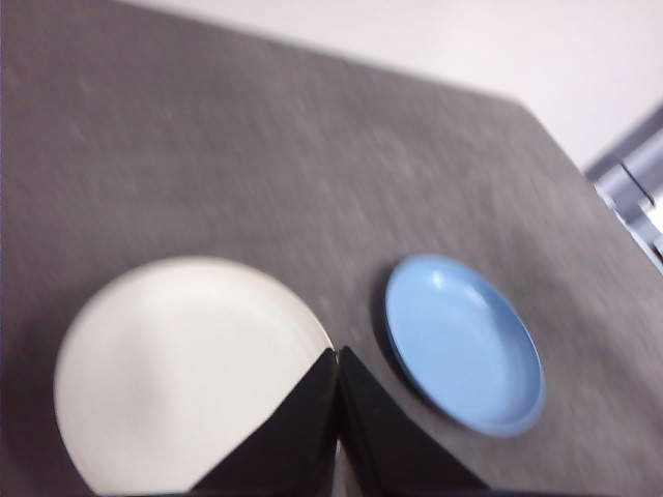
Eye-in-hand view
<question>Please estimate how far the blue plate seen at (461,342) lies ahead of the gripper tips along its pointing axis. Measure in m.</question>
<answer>Close to 0.337 meters.</answer>
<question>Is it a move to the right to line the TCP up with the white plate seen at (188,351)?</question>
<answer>no</answer>
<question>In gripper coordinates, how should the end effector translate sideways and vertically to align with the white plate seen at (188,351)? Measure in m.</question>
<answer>You'd move 0.116 meters left and 0.128 meters down.</answer>
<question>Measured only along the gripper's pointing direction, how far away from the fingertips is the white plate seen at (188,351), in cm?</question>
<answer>Still 20.3 centimeters.</answer>
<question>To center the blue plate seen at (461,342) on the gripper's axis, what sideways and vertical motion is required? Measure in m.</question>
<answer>Move 0.131 meters right and 0.202 meters down.</answer>
